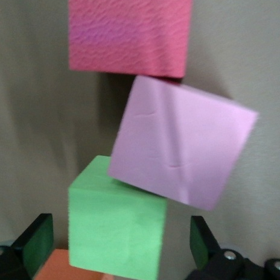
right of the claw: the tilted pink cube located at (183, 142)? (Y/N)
Y

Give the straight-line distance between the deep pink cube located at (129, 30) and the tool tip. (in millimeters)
126 mm

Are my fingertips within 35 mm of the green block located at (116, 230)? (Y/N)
Y

